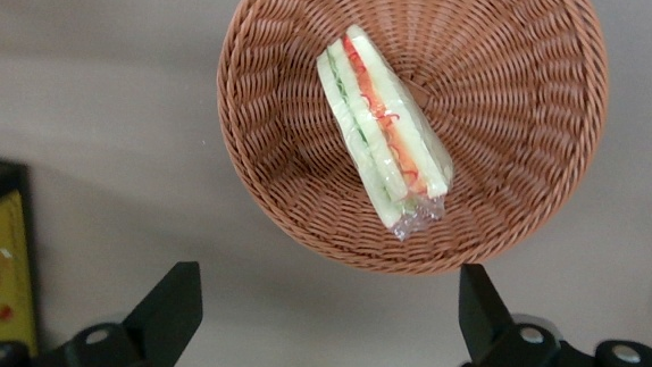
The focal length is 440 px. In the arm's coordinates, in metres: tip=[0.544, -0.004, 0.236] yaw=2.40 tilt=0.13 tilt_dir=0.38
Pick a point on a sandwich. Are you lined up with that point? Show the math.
Sandwich: pixel (381, 123)
Spot straight below the gripper: (359, 145)
Offset right in the picture ≈ 0.016 m
Offset up in the picture ≈ 0.016 m
Picture right, in the arm's axes = (cos(yaw), sin(yaw)) = (cos(2.40), sin(2.40)) = (-0.737, 0.675)
Picture up, in the arm's axes = (-sin(yaw), cos(yaw)) = (-0.675, -0.737)
Move = offset right × picture right + offset up × picture up = 0.016 × (-0.737, 0.675) + 0.016 × (-0.675, -0.737) = (-0.023, -0.001) m
New position = tip + move = (0.544, -0.004) + (-0.023, -0.001) = (0.521, -0.005) m
Length of the move = √((-0.023)² + (-0.001)²) = 0.023 m
Lined up (within 0.02 m)? 0.023 ≥ 0.02, so no
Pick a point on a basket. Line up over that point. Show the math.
Basket: pixel (521, 55)
Spot straight below the gripper: (359, 145)
Offset right in the picture ≈ 0.128 m
Offset up in the picture ≈ 0.052 m
Picture right, in the arm's axes = (cos(yaw), sin(yaw)) = (cos(2.40), sin(2.40)) = (-0.737, 0.675)
Picture up, in the arm's axes = (-sin(yaw), cos(yaw)) = (-0.675, -0.737)
Move = offset right × picture right + offset up × picture up = 0.128 × (-0.737, 0.675) + 0.052 × (-0.675, -0.737) = (-0.129, 0.048) m
New position = tip + move = (0.544, -0.004) + (-0.129, 0.048) = (0.415, 0.044) m
Length of the move = √((-0.129)² + 0.048²) = 0.138 m
Lined up before moving (within 0.02 m)? 0.138 ≥ 0.02, so no
